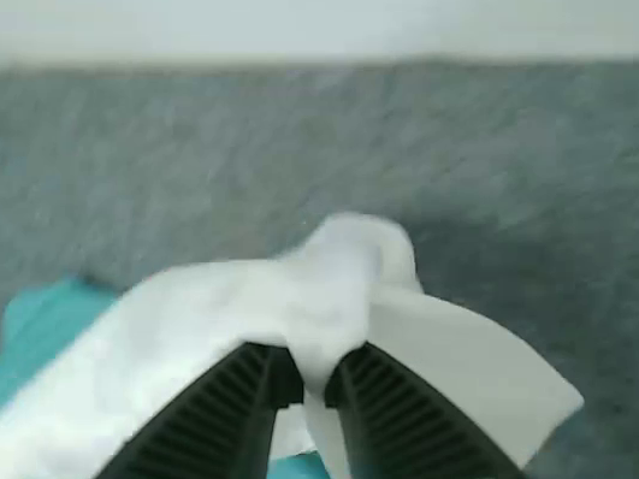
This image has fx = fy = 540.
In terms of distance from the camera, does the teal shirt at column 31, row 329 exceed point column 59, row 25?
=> no
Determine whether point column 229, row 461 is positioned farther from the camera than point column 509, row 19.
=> no
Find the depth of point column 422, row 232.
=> The camera is separated from point column 422, row 232 by 33.5 cm.
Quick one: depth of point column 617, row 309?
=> In camera coordinates, point column 617, row 309 has a depth of 29.4 cm.
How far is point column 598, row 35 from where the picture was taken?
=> In camera coordinates, point column 598, row 35 has a depth of 35.0 cm.
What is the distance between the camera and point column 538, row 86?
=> Along the camera's viewing axis, point column 538, row 86 is 35.7 cm out.
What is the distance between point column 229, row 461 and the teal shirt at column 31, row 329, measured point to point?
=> Going straight from point column 229, row 461 to the teal shirt at column 31, row 329 covers 31.1 cm.
